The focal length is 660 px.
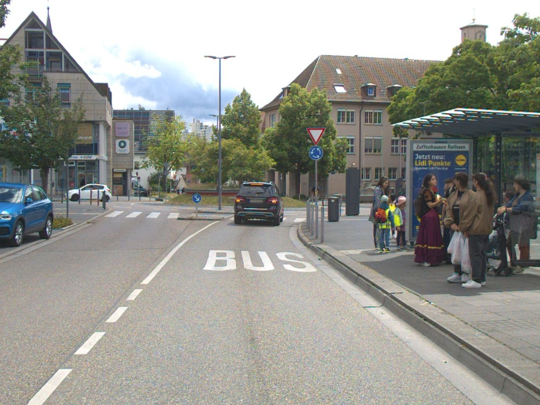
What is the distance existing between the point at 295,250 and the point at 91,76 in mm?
50067

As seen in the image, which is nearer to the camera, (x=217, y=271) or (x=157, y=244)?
(x=217, y=271)

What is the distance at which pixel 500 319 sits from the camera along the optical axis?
23.6 feet

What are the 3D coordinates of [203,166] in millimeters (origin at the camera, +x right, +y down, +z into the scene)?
(-4986, -2590, 49867)

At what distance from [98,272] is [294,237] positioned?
10.2 meters

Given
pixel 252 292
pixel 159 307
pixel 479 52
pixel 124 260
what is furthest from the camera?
pixel 479 52

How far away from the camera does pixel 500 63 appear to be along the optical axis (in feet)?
93.9

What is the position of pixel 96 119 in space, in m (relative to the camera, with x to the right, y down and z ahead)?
(-16.76, -7.68, 62.94)

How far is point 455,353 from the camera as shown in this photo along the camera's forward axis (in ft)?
21.4

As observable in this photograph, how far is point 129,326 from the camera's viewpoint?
735cm

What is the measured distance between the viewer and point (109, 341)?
6714 millimetres

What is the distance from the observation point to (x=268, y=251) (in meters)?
16.5

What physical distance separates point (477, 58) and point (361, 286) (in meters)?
61.6

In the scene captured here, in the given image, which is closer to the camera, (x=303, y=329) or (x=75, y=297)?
(x=303, y=329)

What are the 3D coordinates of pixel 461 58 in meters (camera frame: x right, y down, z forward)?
(19.48, -14.11, 68.63)

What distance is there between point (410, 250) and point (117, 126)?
6466 cm

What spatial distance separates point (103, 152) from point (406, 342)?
59.5 metres

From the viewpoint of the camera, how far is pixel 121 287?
10225mm

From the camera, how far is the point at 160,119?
78.2 m

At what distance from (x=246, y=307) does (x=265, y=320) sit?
99cm

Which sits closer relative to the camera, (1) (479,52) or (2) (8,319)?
(2) (8,319)

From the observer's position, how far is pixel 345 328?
24.7 ft

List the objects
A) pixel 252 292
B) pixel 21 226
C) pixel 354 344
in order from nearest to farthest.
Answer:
pixel 354 344
pixel 252 292
pixel 21 226
